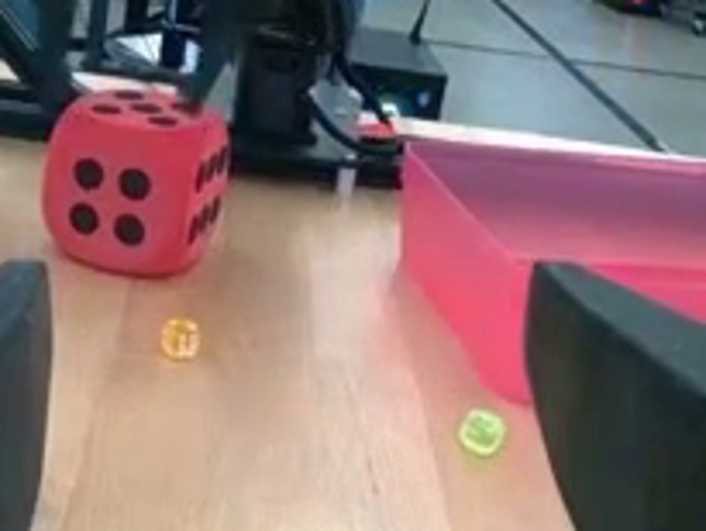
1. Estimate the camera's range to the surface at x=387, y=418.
0.496 meters.
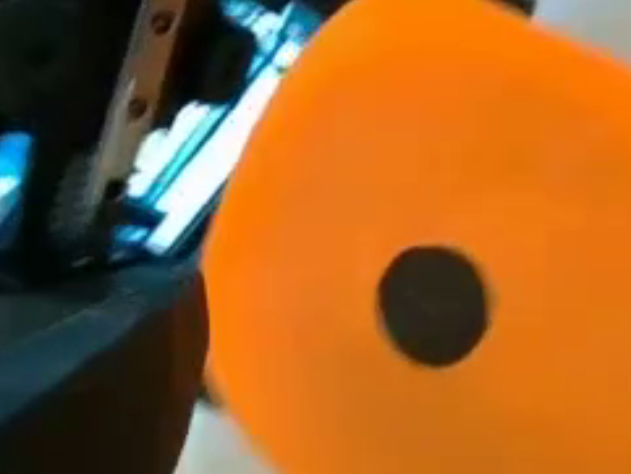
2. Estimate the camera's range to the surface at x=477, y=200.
0.122 meters.
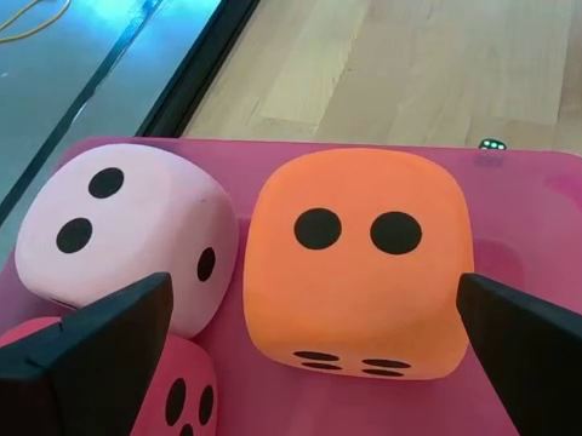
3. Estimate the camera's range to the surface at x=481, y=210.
0.210 meters.
